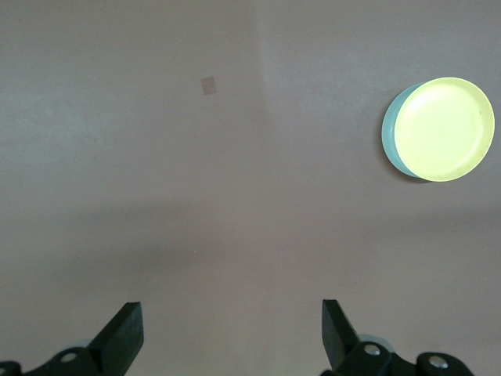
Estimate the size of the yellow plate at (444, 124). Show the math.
True span ~ 17.8 cm
Edges: (407, 166), (481, 92)
Apparent span = sqrt((481 - 407)**2 + (166 - 92)**2) = 105 px
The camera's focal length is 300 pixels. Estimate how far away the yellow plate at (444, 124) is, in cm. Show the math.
Distance from the camera = focal length * true span / apparent span = 300 * 17.8 / 105 = 50.9 cm
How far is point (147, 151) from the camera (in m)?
0.568
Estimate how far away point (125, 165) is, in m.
0.571
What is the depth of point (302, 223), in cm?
59.8
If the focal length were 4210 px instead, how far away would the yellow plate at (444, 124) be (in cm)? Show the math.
Distance from the camera = focal length * true span / apparent span = 4210 * 17.8 / 105 = 713.7 cm
